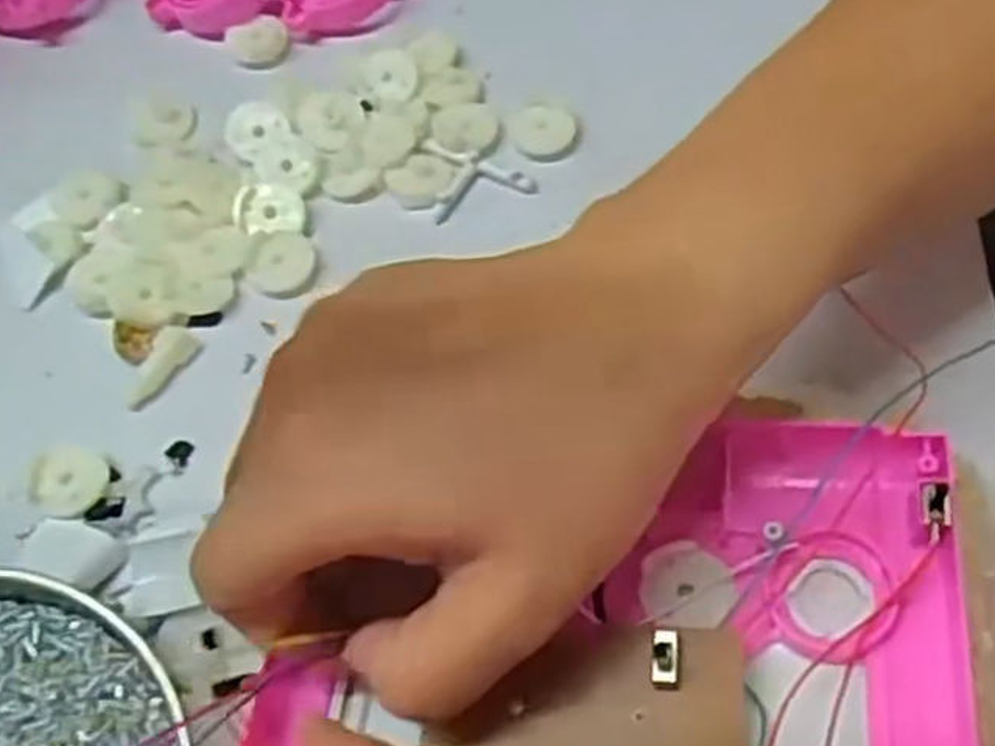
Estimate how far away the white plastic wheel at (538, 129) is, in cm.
39.4
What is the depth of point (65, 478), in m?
0.33
